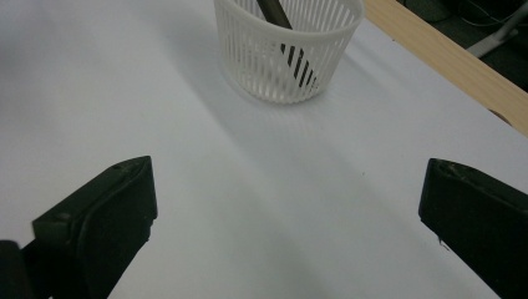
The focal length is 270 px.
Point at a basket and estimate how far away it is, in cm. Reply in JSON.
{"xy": [279, 60], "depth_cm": 21.8}
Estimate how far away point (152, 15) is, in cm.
33.2
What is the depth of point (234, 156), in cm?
24.7
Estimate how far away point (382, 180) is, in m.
0.243
